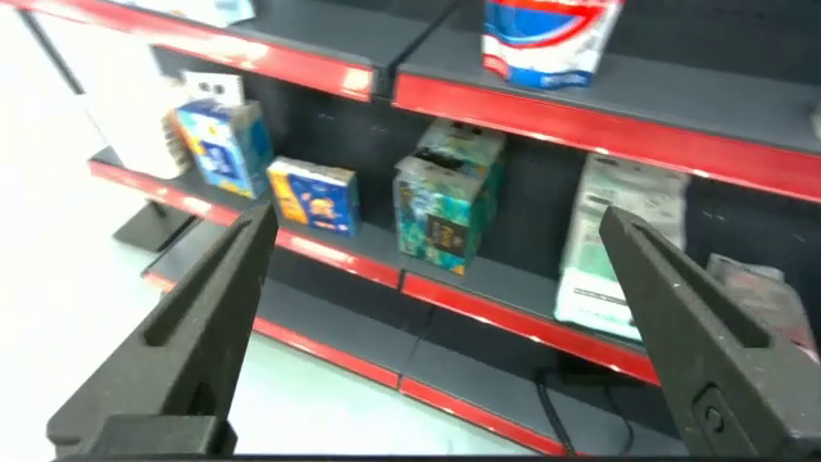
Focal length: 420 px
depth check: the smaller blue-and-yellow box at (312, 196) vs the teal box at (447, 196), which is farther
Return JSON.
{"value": "smaller blue-and-yellow box"}

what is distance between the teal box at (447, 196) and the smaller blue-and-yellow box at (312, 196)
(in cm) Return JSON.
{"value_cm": 27.0}

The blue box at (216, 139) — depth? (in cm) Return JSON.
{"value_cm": 80.5}

